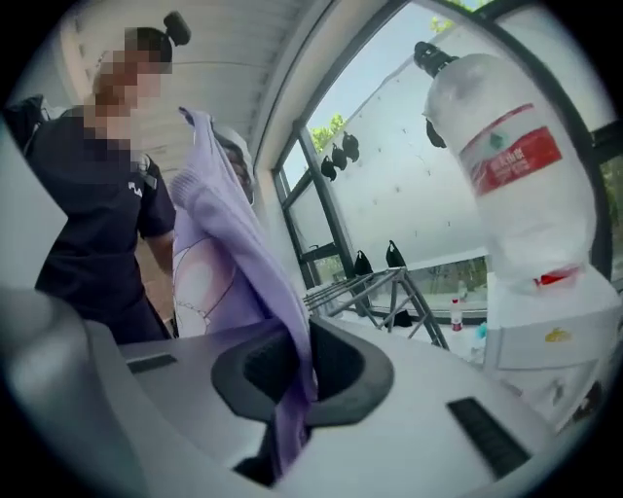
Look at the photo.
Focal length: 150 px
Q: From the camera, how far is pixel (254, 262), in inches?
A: Around 3.5 in
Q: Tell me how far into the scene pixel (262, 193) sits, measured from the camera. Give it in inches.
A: Around 80.8 in
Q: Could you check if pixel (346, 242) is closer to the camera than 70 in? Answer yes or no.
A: Yes
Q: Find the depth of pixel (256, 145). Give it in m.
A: Around 1.710 m
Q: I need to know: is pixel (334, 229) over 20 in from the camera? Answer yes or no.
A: Yes
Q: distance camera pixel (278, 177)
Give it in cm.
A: Around 219.4 cm
